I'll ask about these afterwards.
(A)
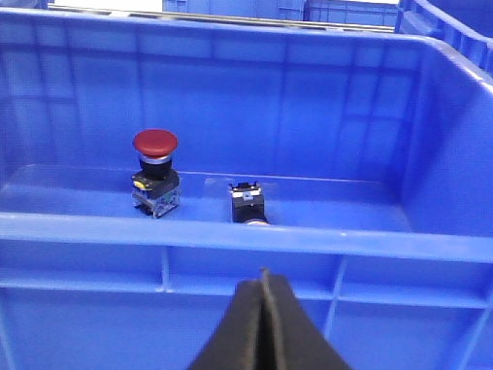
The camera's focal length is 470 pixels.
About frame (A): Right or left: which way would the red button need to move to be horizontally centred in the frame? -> right
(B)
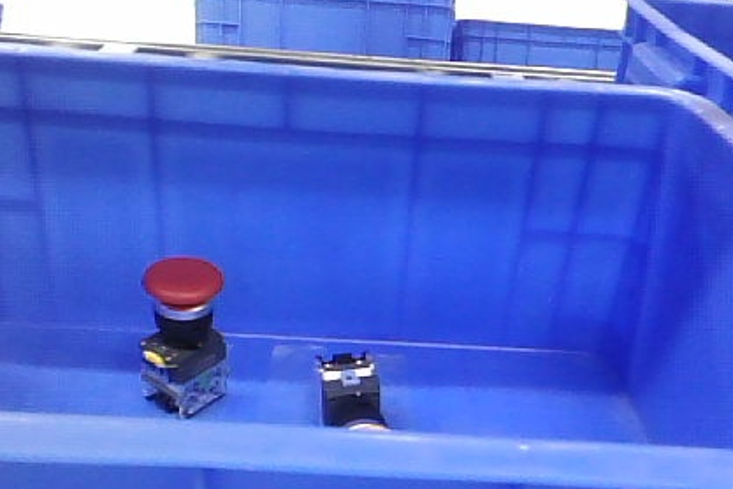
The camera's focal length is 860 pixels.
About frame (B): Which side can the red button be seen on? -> left
